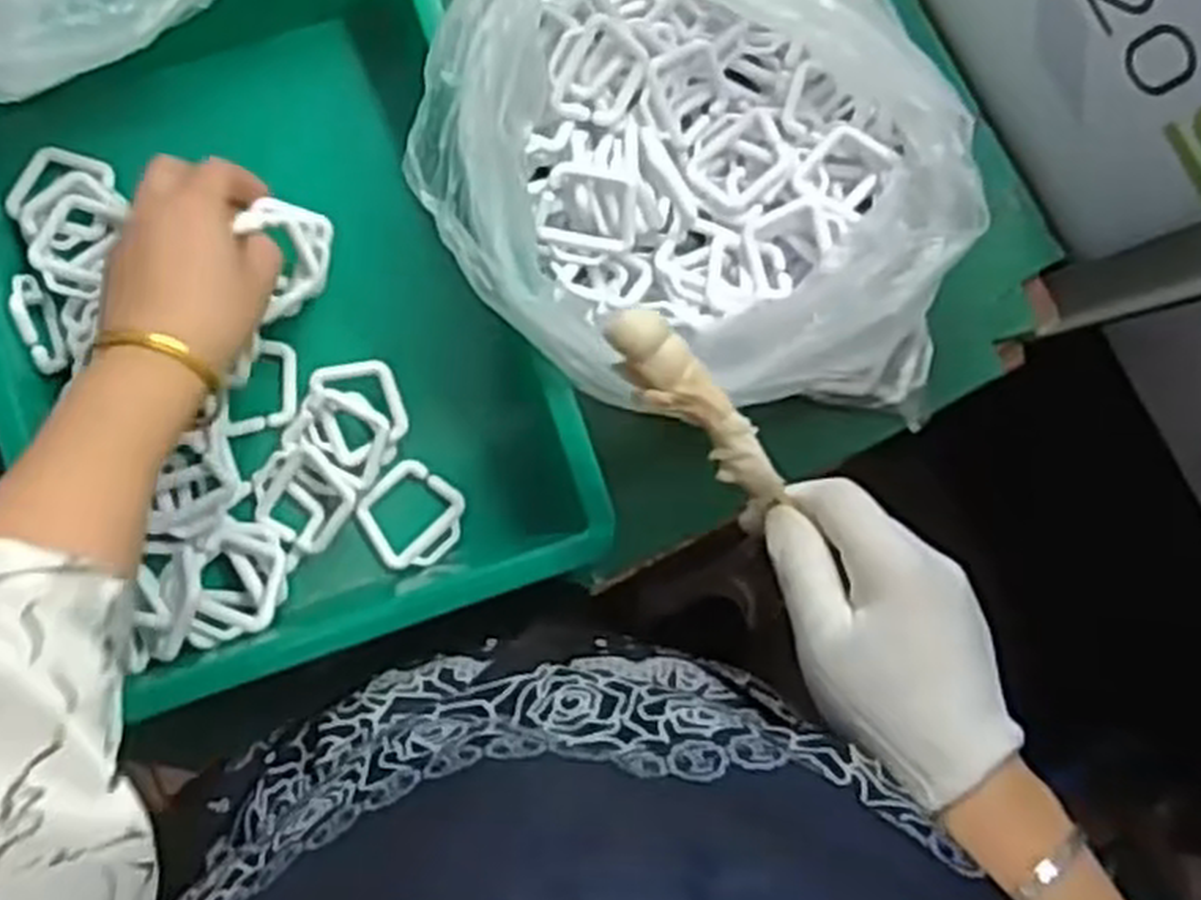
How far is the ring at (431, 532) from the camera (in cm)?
59.8
